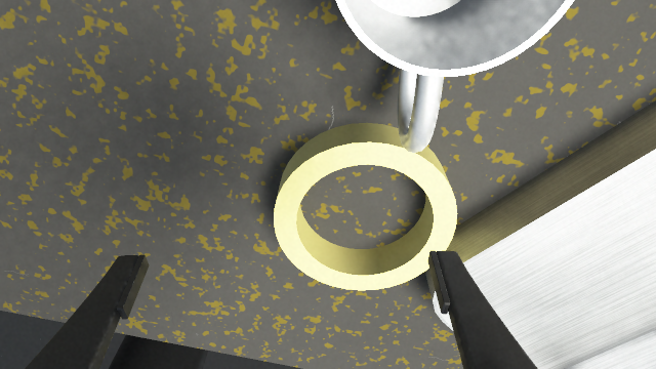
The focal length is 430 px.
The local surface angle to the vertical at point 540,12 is 0 deg.
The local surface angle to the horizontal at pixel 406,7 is 0 deg.
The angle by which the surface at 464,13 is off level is 84 deg.
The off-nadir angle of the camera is 31 deg.
